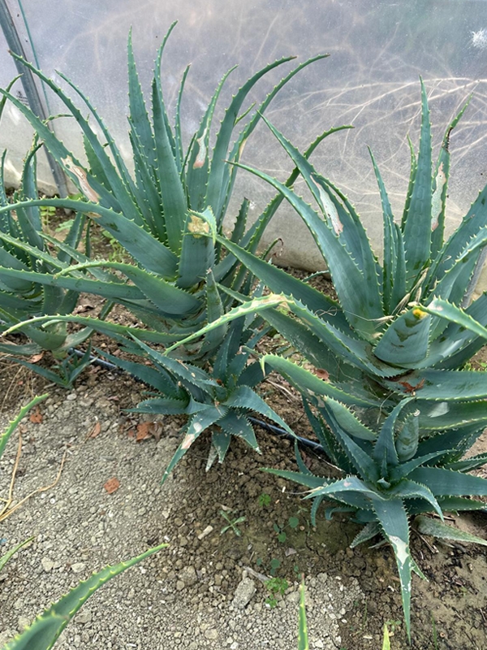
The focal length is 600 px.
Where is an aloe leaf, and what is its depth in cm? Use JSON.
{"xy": [420, 203], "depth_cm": 131.6}
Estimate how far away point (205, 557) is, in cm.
165.6
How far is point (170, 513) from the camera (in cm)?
175.2
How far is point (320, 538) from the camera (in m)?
1.65
